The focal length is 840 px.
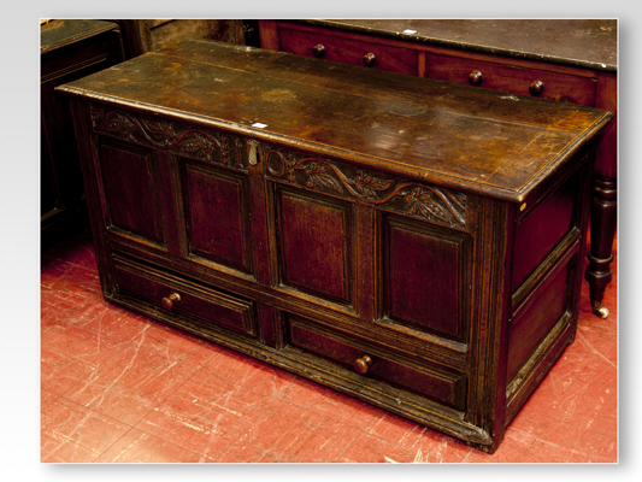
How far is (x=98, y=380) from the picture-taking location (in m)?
3.05

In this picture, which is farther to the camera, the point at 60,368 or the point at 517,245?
the point at 60,368

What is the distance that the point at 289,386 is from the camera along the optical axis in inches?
118

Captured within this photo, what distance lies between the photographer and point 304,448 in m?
2.70

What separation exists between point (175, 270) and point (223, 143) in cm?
66

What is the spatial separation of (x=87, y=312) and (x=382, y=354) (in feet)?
4.38

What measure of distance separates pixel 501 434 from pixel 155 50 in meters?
2.18

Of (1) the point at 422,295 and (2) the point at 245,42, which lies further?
(2) the point at 245,42

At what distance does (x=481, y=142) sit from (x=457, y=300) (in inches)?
18.9

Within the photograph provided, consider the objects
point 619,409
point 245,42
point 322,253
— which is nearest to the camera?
point 619,409

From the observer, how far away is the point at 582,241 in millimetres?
2894

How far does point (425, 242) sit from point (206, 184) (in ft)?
2.79

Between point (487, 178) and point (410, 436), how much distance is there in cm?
94

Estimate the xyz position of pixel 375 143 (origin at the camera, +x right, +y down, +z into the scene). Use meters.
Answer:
(0.16, -0.29, 2.53)

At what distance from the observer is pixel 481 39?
10.1 ft

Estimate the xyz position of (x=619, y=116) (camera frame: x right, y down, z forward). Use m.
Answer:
(0.85, -0.35, 2.37)

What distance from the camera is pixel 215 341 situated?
126 inches

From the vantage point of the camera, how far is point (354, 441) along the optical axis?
8.96 feet

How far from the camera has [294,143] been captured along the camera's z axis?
2563 millimetres

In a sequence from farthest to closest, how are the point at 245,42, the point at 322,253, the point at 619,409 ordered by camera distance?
the point at 245,42, the point at 322,253, the point at 619,409

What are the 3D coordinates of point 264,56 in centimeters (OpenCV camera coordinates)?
(-22, -72, 327)

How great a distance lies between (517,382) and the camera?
108 inches

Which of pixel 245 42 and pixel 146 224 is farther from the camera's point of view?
pixel 245 42
